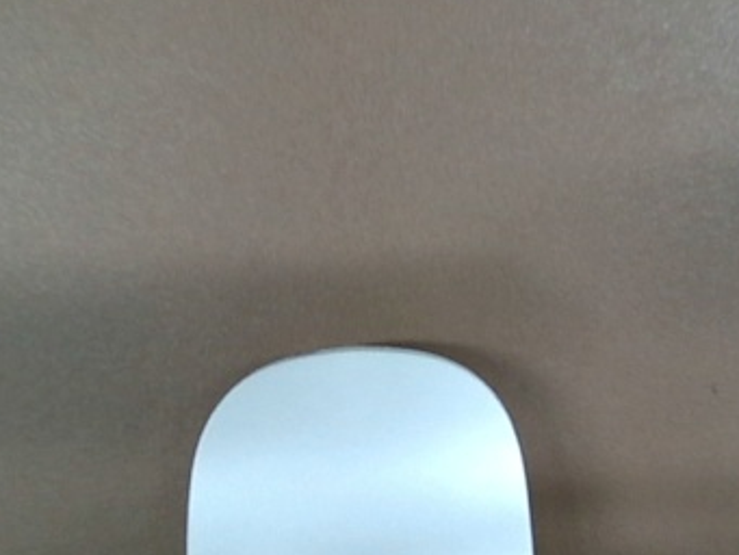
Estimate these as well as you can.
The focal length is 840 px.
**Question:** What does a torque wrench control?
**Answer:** How tightly a bolt is turned

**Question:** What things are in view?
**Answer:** A smooth white object with a rounded end and a plain brown surface.

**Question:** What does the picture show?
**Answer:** It shows the rounded end of a smooth white object, possibly a computer mouse, against a plain brown surface.

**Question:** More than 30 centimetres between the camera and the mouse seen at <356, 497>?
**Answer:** No

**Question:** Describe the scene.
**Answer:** A smooth, pale object with a rounded end comes in from the bottom edge and is partly cut off; it looks like a computer mouse. Behind it is a plain brownish surface with soft shadows and faint light patches. Nothing else stands out apart from a tiny dark speck on the right.

